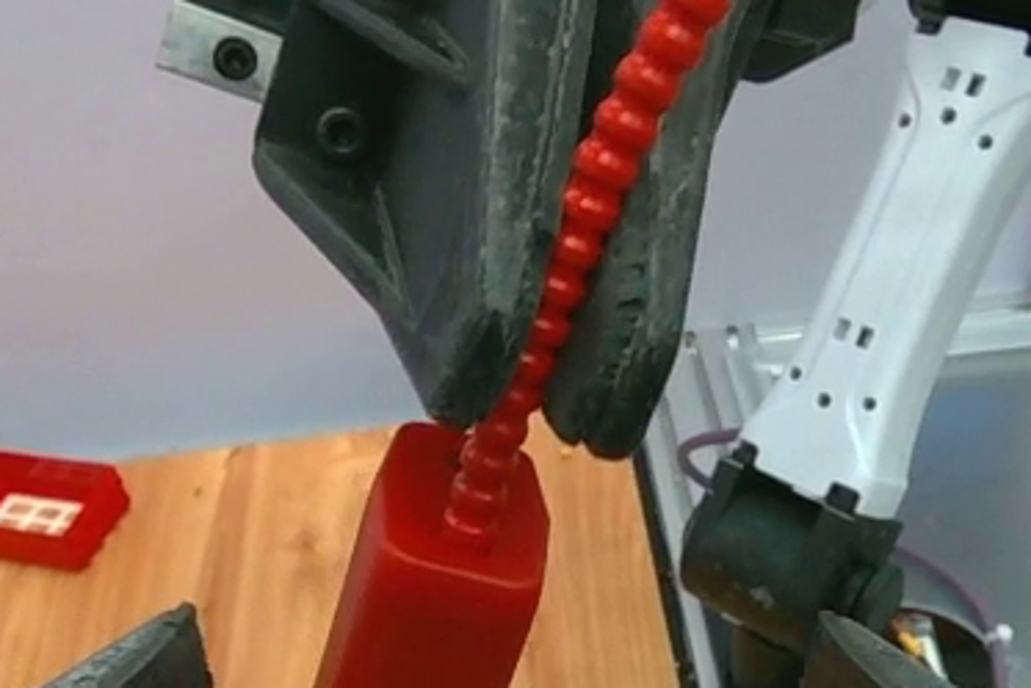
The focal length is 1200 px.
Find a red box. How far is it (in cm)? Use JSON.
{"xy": [34, 512], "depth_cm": 73.7}
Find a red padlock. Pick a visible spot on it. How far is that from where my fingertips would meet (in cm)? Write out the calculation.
Where the fingertips would meet: pixel (505, 638), depth ≈ 14.9 cm
Red padlock: pixel (440, 595), depth ≈ 11.0 cm
Forward = object depth − fingertip depth = 11.0 − 14.9 = -3.9 cm
Right of the fingertips ≈ -0.6 cm
Down from the fingertips ≈ -0.8 cm
Straight-line distance = √(forward² + right² + down²) = √((-3.9)² + (-0.6)² + (-0.8)²) = 4.0 cm
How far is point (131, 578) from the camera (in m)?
0.714
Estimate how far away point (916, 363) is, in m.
0.477
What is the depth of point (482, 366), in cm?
10.0
